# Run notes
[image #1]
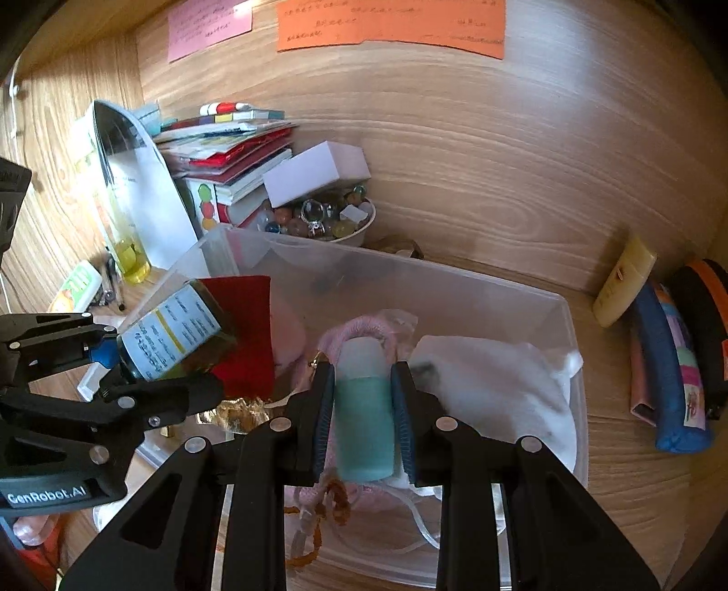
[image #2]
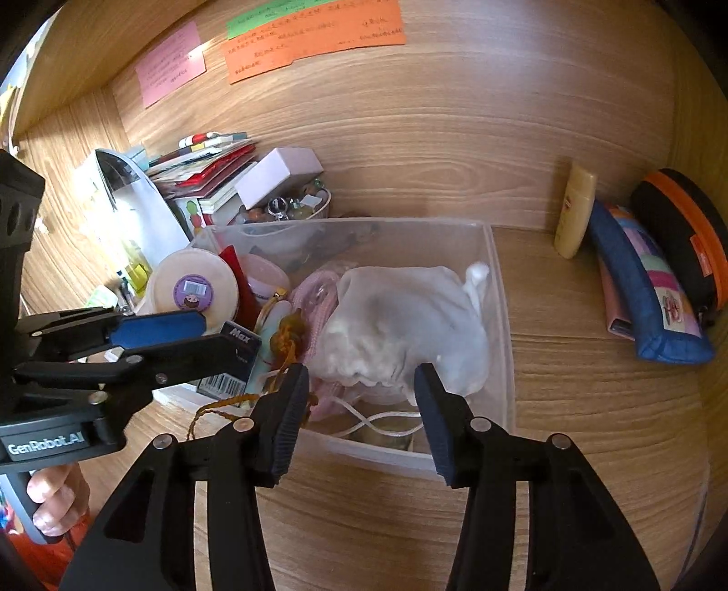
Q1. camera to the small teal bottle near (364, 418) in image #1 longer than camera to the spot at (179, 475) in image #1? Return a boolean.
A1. true

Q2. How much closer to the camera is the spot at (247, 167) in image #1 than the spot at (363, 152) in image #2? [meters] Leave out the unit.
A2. 0.080

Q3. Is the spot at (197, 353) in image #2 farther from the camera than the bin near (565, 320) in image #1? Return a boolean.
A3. false

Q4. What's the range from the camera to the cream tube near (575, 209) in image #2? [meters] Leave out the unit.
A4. 0.202

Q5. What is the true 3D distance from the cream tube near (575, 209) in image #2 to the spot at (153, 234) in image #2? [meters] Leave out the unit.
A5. 0.466

